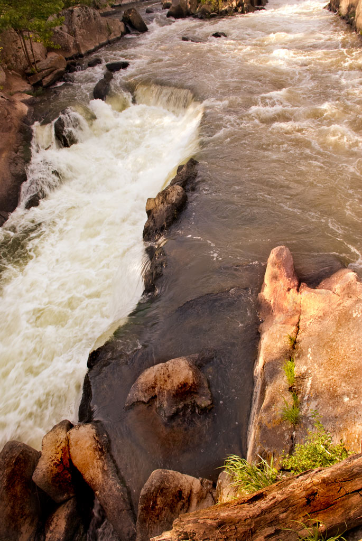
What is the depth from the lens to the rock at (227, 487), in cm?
425.0
